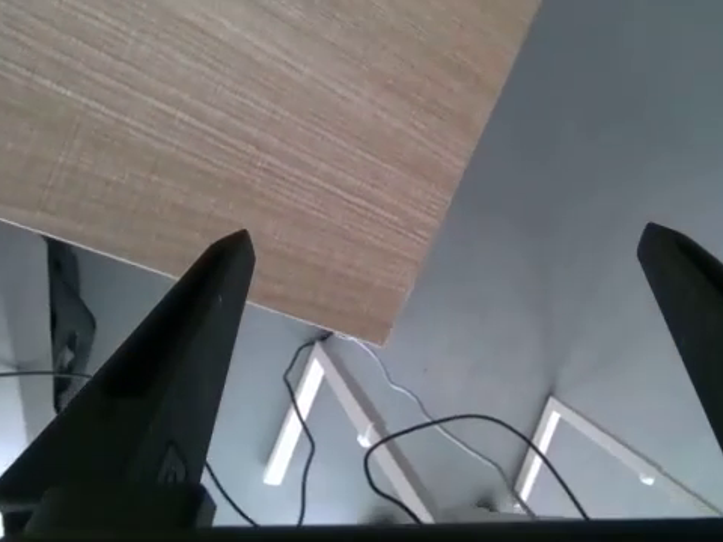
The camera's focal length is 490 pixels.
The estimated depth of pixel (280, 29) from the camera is 28 centimetres.
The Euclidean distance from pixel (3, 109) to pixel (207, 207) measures 10 centimetres.
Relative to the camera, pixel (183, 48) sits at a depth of 27 centimetres.
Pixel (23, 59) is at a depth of 25 centimetres.
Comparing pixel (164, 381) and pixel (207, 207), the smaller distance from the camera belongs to pixel (164, 381).
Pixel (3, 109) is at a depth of 25 centimetres.
